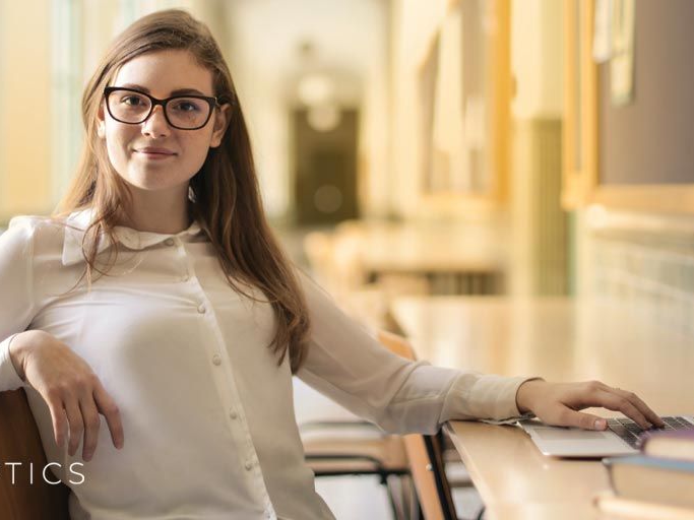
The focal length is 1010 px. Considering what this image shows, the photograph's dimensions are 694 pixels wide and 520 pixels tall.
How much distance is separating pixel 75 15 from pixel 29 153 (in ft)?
6.09

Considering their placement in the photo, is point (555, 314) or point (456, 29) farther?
point (456, 29)

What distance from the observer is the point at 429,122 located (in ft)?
28.2

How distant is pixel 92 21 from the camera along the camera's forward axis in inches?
340

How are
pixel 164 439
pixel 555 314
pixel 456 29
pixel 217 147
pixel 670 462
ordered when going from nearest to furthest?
1. pixel 670 462
2. pixel 164 439
3. pixel 217 147
4. pixel 555 314
5. pixel 456 29

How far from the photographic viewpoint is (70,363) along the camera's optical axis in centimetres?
126

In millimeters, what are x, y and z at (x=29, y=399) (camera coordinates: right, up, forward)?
(-445, -196, 1414)

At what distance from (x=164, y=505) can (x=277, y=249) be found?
1.56 feet

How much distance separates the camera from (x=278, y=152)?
87.8 ft

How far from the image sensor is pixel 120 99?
1.51 m

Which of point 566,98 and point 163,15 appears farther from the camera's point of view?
point 566,98

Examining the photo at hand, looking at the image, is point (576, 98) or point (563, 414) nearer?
point (563, 414)

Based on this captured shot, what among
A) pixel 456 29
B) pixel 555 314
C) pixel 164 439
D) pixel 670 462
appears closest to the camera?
pixel 670 462

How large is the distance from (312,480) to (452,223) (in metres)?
9.53

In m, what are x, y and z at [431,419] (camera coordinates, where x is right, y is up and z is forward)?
(0.13, -0.25, 1.61)

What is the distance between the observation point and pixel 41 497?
1405 mm

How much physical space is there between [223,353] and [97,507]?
279 millimetres

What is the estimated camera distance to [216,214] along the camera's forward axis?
1656 mm

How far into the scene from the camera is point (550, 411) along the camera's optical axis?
1.46 m

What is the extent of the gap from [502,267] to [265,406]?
215 inches

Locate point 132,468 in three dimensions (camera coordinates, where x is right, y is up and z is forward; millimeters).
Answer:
(-299, -291, 1405)

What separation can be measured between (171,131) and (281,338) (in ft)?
1.18

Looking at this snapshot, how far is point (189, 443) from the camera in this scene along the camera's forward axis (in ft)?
4.69
